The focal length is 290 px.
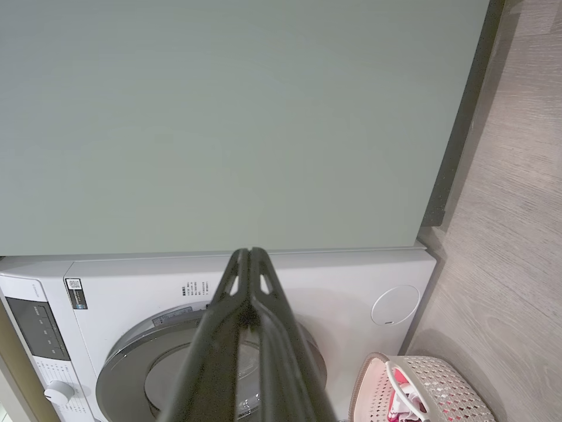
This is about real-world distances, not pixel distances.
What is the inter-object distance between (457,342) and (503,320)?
0.396 ft

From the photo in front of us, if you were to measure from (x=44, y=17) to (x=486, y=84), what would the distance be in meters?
0.706

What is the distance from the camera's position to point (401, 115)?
498 millimetres

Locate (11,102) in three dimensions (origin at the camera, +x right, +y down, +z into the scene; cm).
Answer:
(-36.4, -15.0, 35.3)

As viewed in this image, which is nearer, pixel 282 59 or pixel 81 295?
pixel 282 59

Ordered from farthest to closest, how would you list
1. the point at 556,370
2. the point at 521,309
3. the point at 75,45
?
the point at 521,309 > the point at 556,370 > the point at 75,45

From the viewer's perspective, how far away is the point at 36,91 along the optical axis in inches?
14.06

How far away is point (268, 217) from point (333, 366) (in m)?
0.434

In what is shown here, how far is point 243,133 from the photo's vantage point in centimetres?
44.6

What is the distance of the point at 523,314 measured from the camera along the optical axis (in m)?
0.480

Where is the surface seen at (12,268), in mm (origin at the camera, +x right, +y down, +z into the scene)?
(-468, 99, 438)

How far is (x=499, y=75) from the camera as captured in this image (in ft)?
1.796

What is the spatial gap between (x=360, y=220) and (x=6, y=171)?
0.583m

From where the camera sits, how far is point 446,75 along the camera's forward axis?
49.1 centimetres

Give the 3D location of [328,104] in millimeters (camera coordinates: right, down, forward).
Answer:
(71, -161, 462)

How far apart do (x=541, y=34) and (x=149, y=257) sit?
2.381 feet

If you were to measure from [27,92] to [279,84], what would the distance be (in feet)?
1.136

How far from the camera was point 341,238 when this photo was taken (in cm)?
55.9

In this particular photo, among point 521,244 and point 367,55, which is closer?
point 367,55

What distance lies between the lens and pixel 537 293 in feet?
1.521

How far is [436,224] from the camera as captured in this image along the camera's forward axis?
2.128 feet

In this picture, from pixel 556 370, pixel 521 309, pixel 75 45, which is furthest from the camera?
pixel 521 309

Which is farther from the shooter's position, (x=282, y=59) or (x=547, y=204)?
(x=547, y=204)
